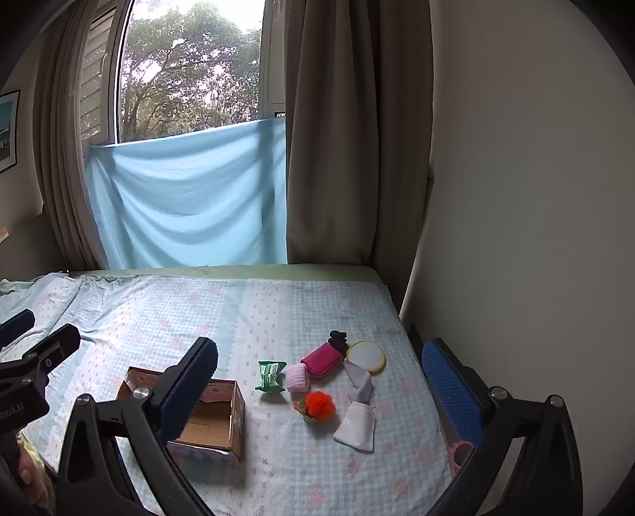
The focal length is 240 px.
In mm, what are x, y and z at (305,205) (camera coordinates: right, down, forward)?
(-51, -260, 938)

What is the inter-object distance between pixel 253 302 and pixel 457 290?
698 mm

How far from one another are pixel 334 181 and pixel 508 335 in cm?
76.0

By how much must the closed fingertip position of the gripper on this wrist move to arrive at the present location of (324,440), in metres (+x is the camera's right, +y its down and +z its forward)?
(0.012, 0.343, 0.326)

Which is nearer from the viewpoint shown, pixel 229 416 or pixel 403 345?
pixel 229 416

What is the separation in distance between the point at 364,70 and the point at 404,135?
0.291 metres

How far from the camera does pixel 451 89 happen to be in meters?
0.560

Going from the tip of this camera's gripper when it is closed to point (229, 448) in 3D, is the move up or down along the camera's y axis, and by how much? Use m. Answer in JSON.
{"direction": "down", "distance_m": 0.297}

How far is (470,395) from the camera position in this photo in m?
0.065

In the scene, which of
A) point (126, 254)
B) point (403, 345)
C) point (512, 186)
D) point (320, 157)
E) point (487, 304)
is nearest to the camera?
point (512, 186)

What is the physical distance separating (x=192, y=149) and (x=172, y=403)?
3.962ft

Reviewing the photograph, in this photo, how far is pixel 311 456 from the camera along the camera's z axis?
420 mm

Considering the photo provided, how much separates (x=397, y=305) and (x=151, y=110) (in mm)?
1615

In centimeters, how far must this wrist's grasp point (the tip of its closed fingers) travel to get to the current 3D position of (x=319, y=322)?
66.3

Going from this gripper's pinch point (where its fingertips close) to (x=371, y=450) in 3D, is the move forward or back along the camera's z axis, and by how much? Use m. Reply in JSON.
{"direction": "forward", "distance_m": 0.292}

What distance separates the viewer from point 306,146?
80.2cm

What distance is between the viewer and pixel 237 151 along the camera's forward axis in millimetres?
980

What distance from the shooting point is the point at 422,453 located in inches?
15.77

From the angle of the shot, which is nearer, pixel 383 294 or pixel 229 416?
pixel 229 416

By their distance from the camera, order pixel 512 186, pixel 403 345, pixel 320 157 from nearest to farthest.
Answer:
pixel 512 186
pixel 403 345
pixel 320 157

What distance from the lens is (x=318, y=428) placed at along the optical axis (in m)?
0.481

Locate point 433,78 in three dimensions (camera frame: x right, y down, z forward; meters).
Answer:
(0.428, -0.719, 0.616)

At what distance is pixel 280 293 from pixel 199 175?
0.709 m

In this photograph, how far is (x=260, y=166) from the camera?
103.4 centimetres

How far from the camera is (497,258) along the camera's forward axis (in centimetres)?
50.8

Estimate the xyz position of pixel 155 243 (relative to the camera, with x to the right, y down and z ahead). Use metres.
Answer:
(-0.935, -0.165, 1.173)

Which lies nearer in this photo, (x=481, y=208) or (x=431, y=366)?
(x=431, y=366)
